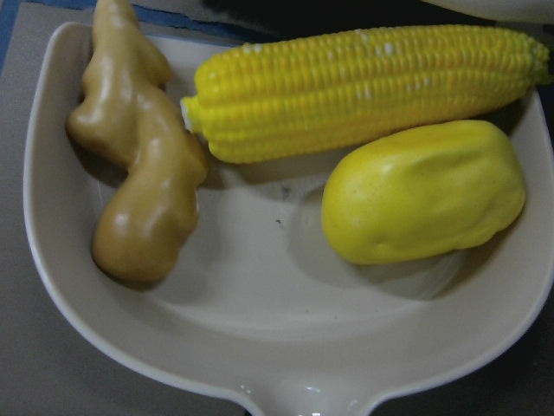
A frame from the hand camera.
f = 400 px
Give me the difference in range between the spot at pixel 33,13 and the spot at pixel 409,243, the first being farther. In cm, please. Return JSON. -> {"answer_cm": 5.0}
Given 40 cm, is the spot at pixel 480,276 nearer the camera than that? Return JSON. -> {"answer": true}
Say the depth of the spot at pixel 144,286. In cm, please. Return JSON. -> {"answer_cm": 19.7}
Tell me the distance between the camera and the spot at pixel 53,19. In cm, please. Return JSON. -> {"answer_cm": 22.5}
